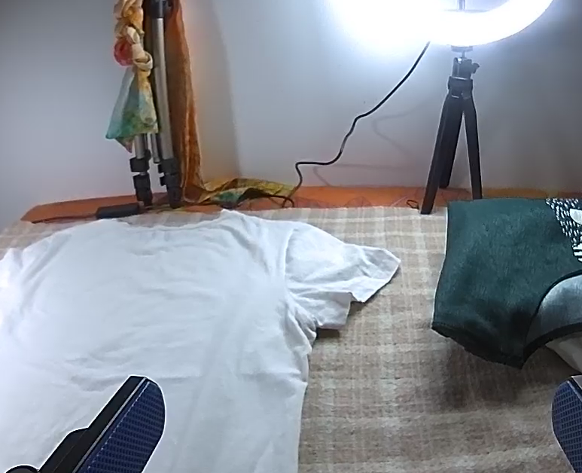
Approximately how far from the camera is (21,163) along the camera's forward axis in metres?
0.720

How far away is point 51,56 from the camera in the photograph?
0.625 metres

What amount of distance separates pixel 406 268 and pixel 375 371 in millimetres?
156

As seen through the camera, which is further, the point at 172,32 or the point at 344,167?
the point at 344,167

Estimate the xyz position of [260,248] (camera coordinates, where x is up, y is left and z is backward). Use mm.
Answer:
(-13, 35, -529)

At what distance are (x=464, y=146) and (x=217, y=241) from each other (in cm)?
36.4

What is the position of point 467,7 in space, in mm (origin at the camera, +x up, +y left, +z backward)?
(292, -213, -493)

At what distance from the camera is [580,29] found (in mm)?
519

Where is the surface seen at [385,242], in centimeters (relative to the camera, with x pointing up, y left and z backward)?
(-0.7, -11.0, -52.5)

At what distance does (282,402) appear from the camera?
1.085 ft

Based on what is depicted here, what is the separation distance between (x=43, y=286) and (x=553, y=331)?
1.786 feet

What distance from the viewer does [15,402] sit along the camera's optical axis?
33.2 centimetres

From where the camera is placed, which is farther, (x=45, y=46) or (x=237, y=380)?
(x=45, y=46)

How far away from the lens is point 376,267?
0.468 m

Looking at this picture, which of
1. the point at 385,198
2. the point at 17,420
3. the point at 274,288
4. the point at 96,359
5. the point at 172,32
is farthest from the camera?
the point at 385,198

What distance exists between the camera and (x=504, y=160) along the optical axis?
2.084 feet

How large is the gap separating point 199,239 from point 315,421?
0.313 metres

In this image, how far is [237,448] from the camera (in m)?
0.295

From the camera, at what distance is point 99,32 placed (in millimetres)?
603

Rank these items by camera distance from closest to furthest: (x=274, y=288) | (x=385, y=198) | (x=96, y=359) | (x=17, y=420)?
(x=17, y=420), (x=96, y=359), (x=274, y=288), (x=385, y=198)

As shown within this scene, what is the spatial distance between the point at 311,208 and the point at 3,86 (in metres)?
0.582

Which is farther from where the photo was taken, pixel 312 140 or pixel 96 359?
pixel 312 140

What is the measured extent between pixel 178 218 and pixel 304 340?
1.032 feet
